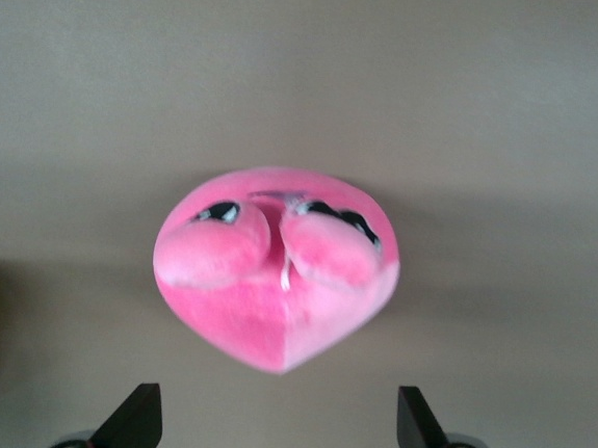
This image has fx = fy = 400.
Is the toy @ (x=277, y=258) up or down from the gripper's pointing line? To aim directly at the toy @ (x=277, y=258), the end effector must shift, in its own frame, up.
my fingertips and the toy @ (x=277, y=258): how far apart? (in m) Distance from the claw tips to the toy @ (x=277, y=258) is estimated at 0.080 metres.
